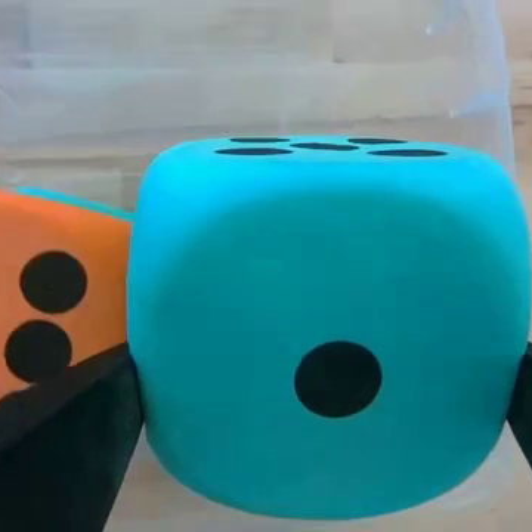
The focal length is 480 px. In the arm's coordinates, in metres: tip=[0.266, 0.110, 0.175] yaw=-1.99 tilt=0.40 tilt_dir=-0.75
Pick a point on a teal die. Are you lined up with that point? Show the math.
Teal die: pixel (328, 294)
Going straight down, the gripper lands at: (326, 353)
Gap right in the image ≈ -0.004 m
Gap up in the image ≈ 0.014 m
Image right, in the arm's axes = (cos(yaw), sin(yaw)) = (cos(-1.99), sin(-1.99)) = (-0.407, -0.913)
Image up, in the arm's axes = (-sin(yaw), cos(yaw)) = (0.913, -0.407)
Move = gap right × image right + gap up × image up = -0.004 × (-0.407, -0.913) + 0.014 × (0.913, -0.407) = (0.014, -0.002) m
Target = tip + move = (0.266, 0.110) + (0.014, -0.002) = (0.280, 0.108) m
Length of the move = √(0.014² + (-0.002)²) = 0.014 m
Lined up (within 0.02 m)? 0.014 < 0.02, so yes
